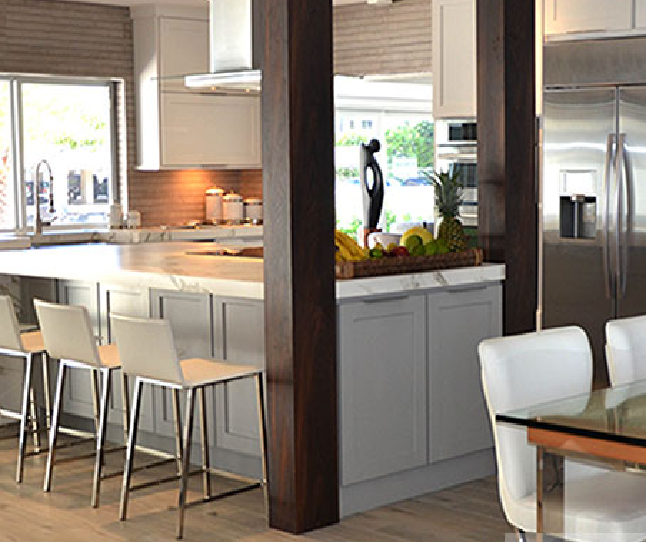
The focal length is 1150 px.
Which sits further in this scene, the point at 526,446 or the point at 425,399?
the point at 425,399

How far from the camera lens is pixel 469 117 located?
297 inches

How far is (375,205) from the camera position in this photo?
809cm

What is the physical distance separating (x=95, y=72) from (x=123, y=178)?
84 cm

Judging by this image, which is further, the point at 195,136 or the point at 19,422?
the point at 195,136

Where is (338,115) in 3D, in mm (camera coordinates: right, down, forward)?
(136, -1415, 10436)

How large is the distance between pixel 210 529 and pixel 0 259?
2291 mm

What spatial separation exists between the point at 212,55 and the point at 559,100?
2442mm

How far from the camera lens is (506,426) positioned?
3.30m

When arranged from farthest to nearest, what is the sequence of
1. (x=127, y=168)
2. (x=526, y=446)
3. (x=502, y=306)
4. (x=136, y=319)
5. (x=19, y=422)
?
(x=127, y=168)
(x=19, y=422)
(x=502, y=306)
(x=136, y=319)
(x=526, y=446)

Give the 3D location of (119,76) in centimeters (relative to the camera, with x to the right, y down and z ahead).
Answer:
(-156, -149, 870)

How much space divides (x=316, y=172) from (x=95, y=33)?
4.48 m

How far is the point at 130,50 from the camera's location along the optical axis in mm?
8765

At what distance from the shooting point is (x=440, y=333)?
513 centimetres

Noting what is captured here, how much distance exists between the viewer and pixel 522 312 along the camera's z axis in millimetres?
5526

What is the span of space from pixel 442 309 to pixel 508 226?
65 cm

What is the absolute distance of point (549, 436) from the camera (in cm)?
285

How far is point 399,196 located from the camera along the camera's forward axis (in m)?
11.1

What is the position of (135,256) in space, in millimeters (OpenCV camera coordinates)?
(-1004, -76, 6109)

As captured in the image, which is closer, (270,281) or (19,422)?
(270,281)

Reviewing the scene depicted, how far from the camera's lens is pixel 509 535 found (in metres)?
4.46

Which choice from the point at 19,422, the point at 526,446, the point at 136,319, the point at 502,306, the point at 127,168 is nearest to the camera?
the point at 526,446

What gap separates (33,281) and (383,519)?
8.46 feet
